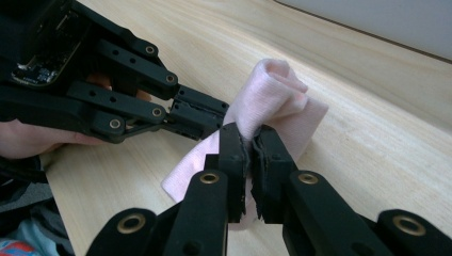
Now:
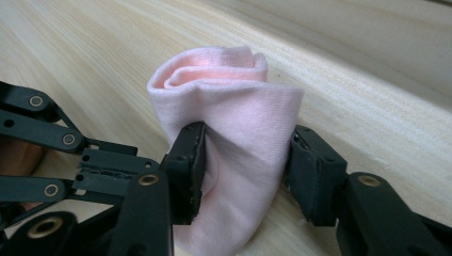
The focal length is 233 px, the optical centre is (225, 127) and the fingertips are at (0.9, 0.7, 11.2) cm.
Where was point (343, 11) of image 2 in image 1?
[355, 51]
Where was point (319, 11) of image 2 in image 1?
[337, 49]
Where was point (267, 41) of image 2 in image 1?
[299, 66]
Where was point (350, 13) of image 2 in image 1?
[359, 52]
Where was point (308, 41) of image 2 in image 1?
[328, 68]
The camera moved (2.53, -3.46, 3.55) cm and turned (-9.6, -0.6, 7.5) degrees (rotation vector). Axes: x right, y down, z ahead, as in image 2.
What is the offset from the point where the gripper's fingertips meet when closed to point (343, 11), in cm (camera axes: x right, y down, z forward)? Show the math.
In image 1: (355, 51)
Lens distortion: small
Without the rotation = (355, 51) rotated by (9.6, 0.6, -7.5) degrees = (354, -14)
Disparity in y = -14 - 11 = -25 px
Pixels from centre = -14 - 127 = -141 px
Depth = (focal length · move down - pixels from centre · move ahead) / disparity = (233 · (-3.46) - (-141) · 3.55) / (-25) = (-806.18 - (-500.55)) / (-25) = -305.63 / (-25) = 12.2 cm
Right of the camera ≈ 6.3 cm
Down from the camera ≈ -6.2 cm
Offset = (right, down, depth) - fingertips = (6.3, -6.2, 12.2) - (0.9, 0.7, 11.2) = (5.4, -6.9, 1.0) cm
Between the fingers? no
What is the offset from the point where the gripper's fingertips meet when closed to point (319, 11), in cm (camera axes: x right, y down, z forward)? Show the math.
In image 1: (337, 49)
Lens distortion: small
Without the rotation = (337, 49) rotated by (9.6, 0.6, -7.5) degrees = (334, -14)
Disparity in y = -14 - 11 = -25 px
Pixels from centre = -14 - 127 = -141 px
Depth = (focal length · move down - pixels from centre · move ahead) / disparity = (233 · (-3.46) - (-141) · 3.55) / (-25) = (-806.18 - (-500.55)) / (-25) = -305.63 / (-25) = 12.2 cm
Right of the camera = (x - centre x) · depth / focal length = (319 - 225) · 12.2 / 233 = 4.9 cm
Down from the camera = (y - centre y) · depth / focal length = (11 - 127) · 12.2 / 233 = -6.1 cm
Offset = (right, down, depth) - fingertips = (4.9, -6.1, 12.2) - (0.9, 0.7, 11.2) = (4.0, -6.8, 1.0) cm
Between the fingers? no
